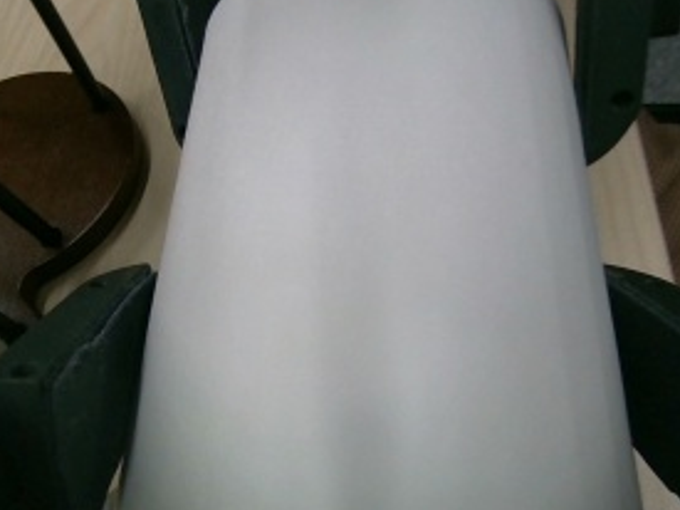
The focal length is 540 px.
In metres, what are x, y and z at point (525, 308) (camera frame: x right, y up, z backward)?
(0.020, -0.006, -0.058)

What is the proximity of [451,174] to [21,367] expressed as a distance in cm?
5.3

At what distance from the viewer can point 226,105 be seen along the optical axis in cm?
6.8

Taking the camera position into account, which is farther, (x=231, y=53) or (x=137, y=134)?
(x=137, y=134)

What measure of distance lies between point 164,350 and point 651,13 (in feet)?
0.26

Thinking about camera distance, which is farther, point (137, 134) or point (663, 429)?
point (137, 134)

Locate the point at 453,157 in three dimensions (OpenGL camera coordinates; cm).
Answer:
(1.3, 1.1, -6.1)

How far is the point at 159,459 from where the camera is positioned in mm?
60

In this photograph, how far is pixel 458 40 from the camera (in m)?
0.07

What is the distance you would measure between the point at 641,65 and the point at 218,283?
6.7 cm

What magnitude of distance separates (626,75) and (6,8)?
32.1cm

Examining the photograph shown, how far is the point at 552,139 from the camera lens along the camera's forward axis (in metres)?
0.07

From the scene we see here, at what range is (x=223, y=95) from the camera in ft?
0.23

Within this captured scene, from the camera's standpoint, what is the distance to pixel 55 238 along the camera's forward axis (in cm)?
18.9

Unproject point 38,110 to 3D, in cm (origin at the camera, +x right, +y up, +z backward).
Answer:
(-13.0, 6.2, -22.4)

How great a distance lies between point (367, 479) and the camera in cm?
5.1

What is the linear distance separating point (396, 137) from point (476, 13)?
2.1 cm

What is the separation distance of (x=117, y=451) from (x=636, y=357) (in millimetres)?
70

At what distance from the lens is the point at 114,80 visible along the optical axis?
246 millimetres

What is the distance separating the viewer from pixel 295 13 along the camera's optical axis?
6.7 centimetres
